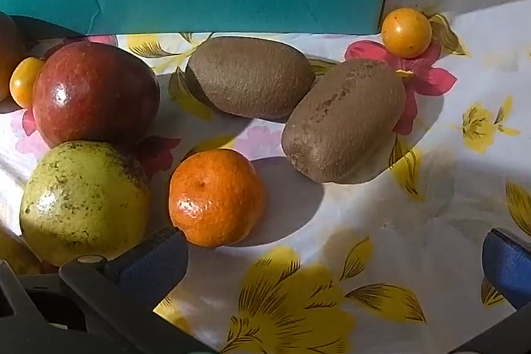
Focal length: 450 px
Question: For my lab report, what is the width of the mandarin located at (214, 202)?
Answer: ~1.7 inches

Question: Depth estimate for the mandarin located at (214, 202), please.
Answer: ~7.2 inches

